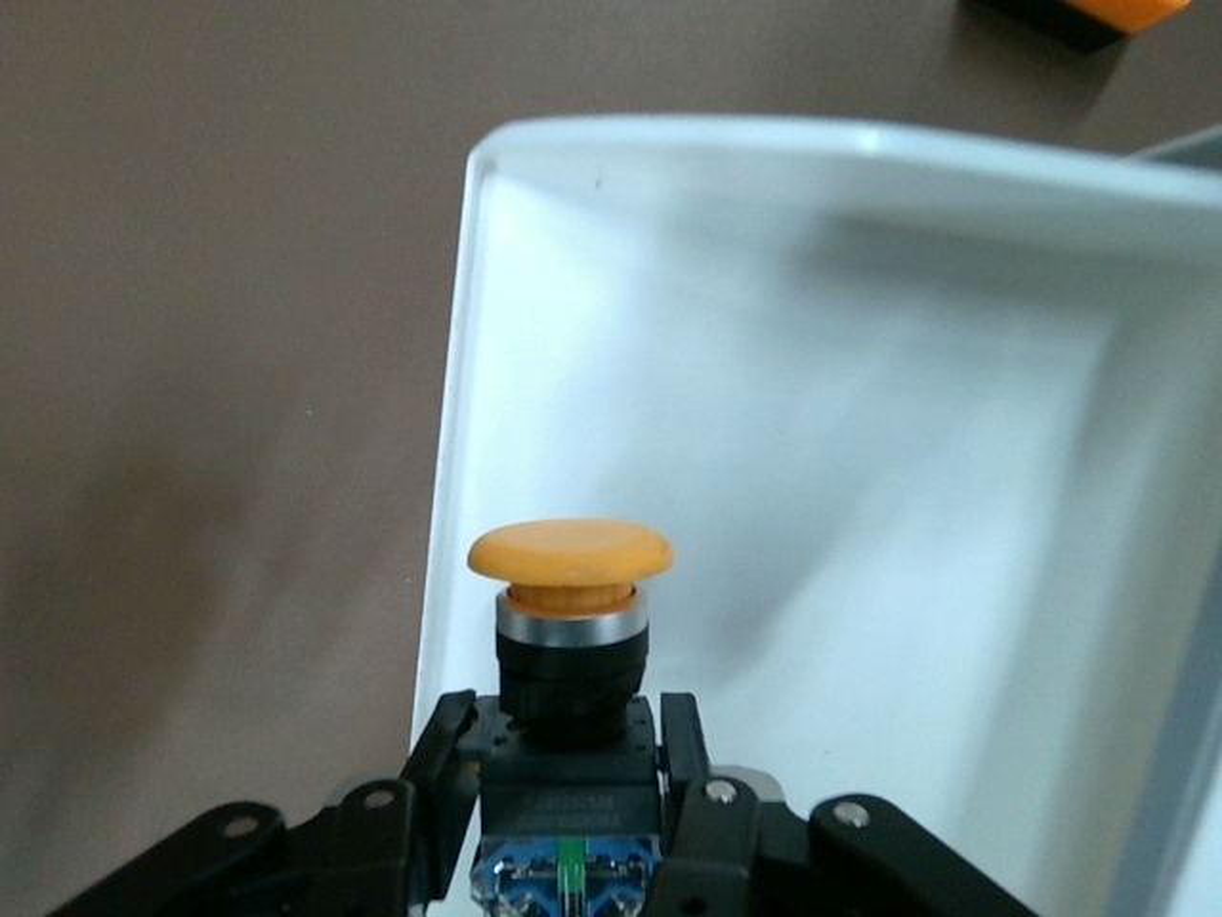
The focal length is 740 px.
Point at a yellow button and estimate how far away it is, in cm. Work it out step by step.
Location: (562, 564)
Opposite edges: (474, 570), (671, 562)
Apparent size = sqrt((671 - 474)^2 + (570 - 562)^2) = 197 px
True size: about 3.7 cm
Depth = focal length * true size / apparent size = 740 * 3.7 / 197 = 13.9 cm
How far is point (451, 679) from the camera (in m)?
0.201
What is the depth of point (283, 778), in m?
0.457
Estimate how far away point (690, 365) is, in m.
0.145
